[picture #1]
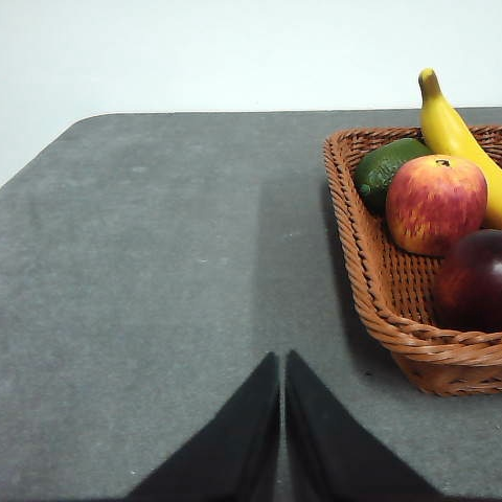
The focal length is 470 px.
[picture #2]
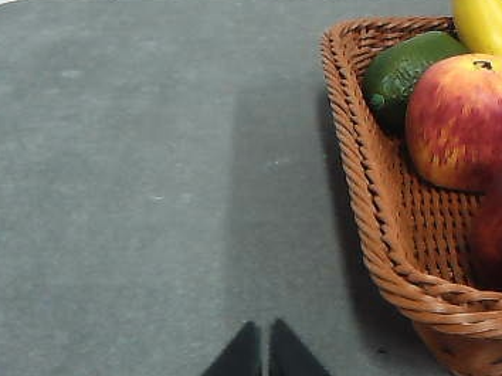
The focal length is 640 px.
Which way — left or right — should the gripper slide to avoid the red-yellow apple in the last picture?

left

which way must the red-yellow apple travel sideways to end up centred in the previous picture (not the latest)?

left

